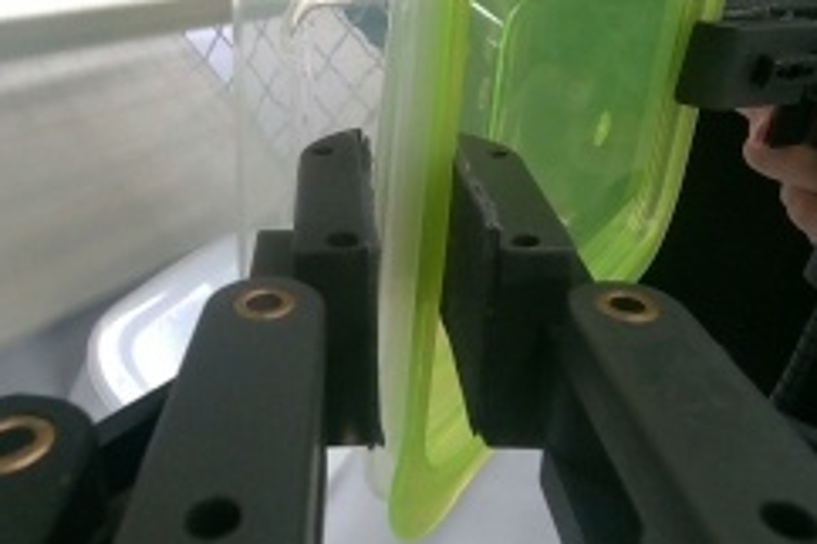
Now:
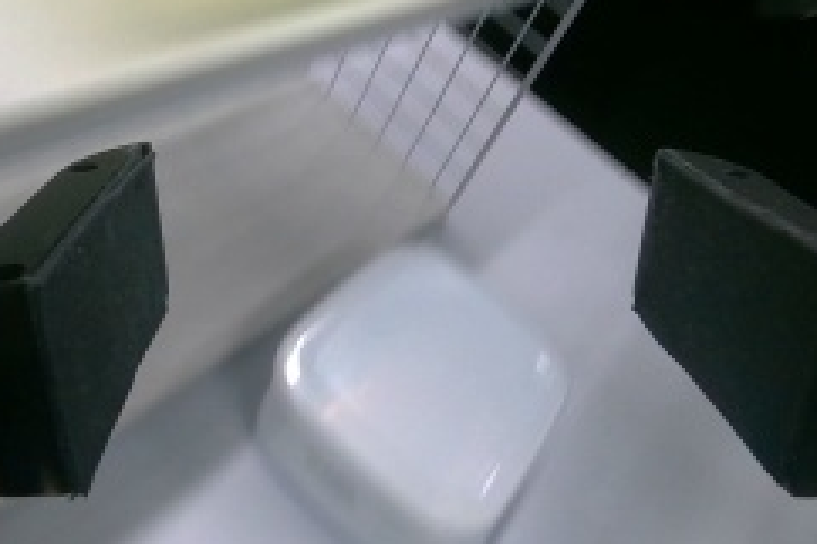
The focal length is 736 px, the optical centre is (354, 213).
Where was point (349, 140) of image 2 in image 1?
[218, 112]
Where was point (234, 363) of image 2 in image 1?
[55, 332]
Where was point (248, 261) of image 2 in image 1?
[86, 227]
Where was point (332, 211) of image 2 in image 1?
[188, 184]
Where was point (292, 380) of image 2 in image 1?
[104, 361]
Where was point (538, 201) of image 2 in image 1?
hidden
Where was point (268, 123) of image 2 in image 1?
[133, 82]
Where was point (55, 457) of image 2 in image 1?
on the gripper
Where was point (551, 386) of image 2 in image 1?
hidden
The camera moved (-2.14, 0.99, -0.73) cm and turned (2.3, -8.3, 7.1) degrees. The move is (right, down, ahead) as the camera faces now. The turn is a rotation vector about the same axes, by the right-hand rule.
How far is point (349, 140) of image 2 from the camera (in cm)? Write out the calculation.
In image 1: (218, 112)
Lens distortion: small
Corrected for the turn = (218, 112) rotated by (-2.3, 8.3, -7.1) degrees = (317, 154)
Shift in x = 317 − 349 = -32 px
Pixels from centre = 317 − 354 = -37 px
Depth = (focal length × move right − pixels from centre × move ahead) / shift = (736 × (-2.14) − (-37) × (-0.73)) / (-32) = (-1575.04 − 27.01) / (-32) = -1602.05 / (-32) = 50.1 cm
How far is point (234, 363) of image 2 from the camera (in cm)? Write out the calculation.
In image 1: (55, 332)
Lens distortion: small
Corrected for the turn = (55, 332) rotated by (-2.3, 8.3, -7.1) degrees = (189, 385)
Shift in x = 189 − 234 = -45 px
Pixels from centre = 189 − 354 = -165 px
Depth = (focal length × move right − pixels from centre × move ahead) / shift = (736 × (-2.14) − (-165) × (-0.73)) / (-45) = (-1575.04 − 120.45) / (-45) = -1695.49 / (-45) = 37.7 cm
